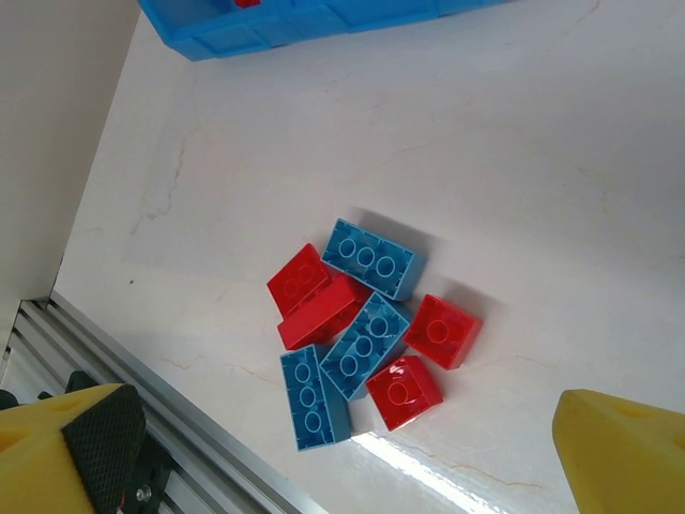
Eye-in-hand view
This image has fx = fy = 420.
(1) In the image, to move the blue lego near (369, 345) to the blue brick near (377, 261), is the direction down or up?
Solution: Up.
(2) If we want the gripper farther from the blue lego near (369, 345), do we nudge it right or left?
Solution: Left.
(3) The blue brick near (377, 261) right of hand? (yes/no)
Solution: Yes.
